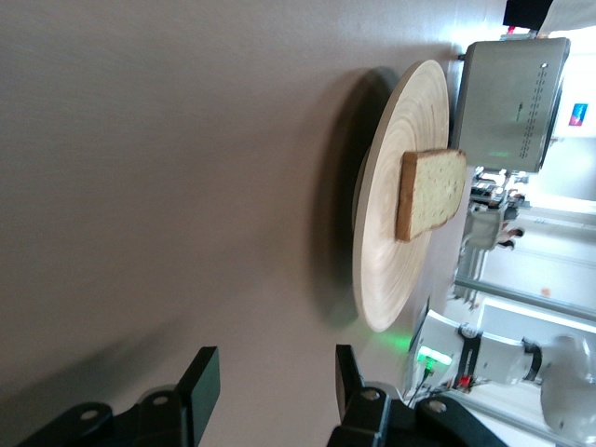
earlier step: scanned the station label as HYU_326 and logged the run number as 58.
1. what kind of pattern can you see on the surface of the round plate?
wood-grain rings
2. Say whether the arm needs to shift left or right to align with the plate at (387, 270).
Right
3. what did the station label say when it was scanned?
the station label said HYU_326.
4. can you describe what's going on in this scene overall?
the view is turned sideways and shows a table with a slice of bread on a round wooden plate, next to a silvery box-shaped appliance. black gripper fingers are at the edge of the view, and a white robot arm with a green light is nearby. the background looks like a bright indoor room with people further back.
5. how far do the fingers have to go forward to get to the plate at (387, 270)
I need it in cm.
Approx. 26.3 cm
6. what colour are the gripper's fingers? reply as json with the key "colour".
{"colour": "black"}
